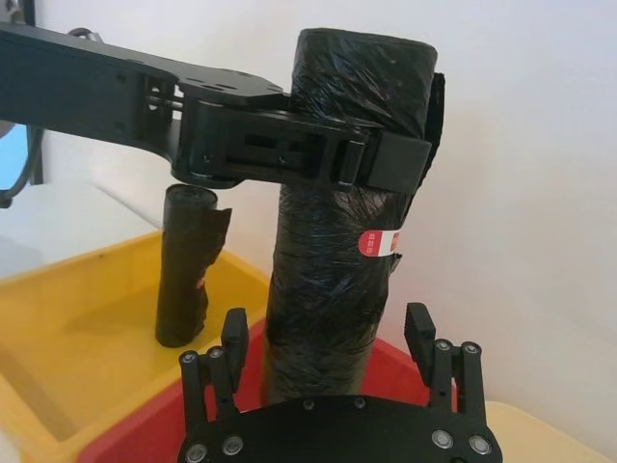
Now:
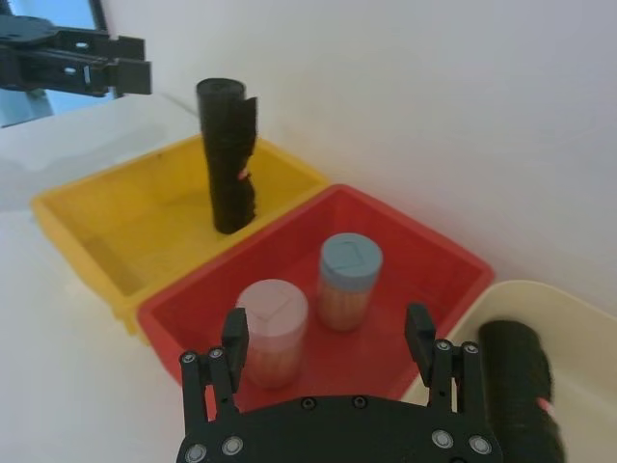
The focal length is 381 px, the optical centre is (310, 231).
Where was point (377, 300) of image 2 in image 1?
hidden
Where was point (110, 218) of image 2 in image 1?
[25, 328]
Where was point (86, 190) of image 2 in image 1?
[3, 294]
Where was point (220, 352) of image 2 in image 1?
on the gripper
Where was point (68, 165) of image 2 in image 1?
out of view
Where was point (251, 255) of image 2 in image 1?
hidden
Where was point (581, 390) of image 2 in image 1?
out of view
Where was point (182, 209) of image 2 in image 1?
[118, 318]
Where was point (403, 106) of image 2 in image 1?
hidden
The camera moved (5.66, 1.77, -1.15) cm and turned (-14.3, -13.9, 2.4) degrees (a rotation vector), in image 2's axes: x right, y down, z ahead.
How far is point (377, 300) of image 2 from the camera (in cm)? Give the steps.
In image 1: hidden, so can't triangulate
Estimated depth ~ 38.1 cm
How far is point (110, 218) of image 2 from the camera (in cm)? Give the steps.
In image 1: (25, 328)
Lens distortion: small
With the camera's turn undone = (25, 328) rotated by (14.3, 13.9, -2.4) degrees = (157, 233)
Disparity in x = 157 - 110 = 47 px
Pixels from centre = 157 - 310 = -153 px
Depth = (focal length * move right - pixels from centre * move ahead) / disparity = (381 * 5.66 - (-153) * (-1.15)) / 47 = (2156.46 - 175.95) / 47 = 1980.51 / 47 = 42.1 cm
